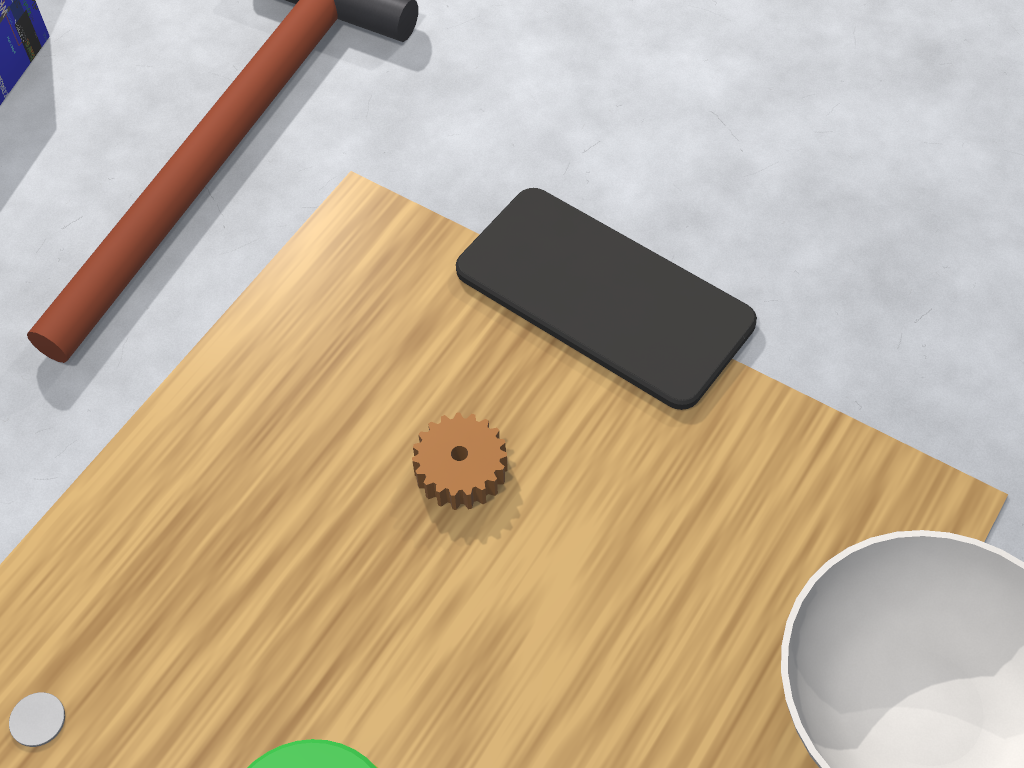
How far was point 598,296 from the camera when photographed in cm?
76.1

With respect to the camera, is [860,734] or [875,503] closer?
[860,734]

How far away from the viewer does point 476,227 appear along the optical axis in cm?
80.0

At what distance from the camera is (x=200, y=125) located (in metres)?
0.81

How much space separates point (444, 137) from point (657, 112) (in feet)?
0.42

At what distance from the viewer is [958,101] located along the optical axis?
844 mm

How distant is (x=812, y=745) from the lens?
59.3 cm

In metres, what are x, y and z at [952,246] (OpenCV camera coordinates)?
(0.245, -0.077, 0.787)

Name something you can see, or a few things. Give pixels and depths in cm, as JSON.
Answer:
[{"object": "gear", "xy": [460, 461], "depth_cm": 70.1}]

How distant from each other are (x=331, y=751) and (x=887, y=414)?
0.35 m

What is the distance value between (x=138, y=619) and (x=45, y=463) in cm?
10.6

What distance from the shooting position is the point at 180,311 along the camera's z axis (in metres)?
0.77

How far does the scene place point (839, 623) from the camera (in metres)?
0.65

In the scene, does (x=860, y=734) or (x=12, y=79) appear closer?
(x=860, y=734)

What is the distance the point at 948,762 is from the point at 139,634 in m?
0.38

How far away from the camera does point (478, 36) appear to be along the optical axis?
34.65 inches

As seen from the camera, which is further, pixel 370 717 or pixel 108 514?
pixel 108 514

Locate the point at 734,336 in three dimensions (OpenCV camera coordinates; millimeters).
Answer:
(117, -25, 746)
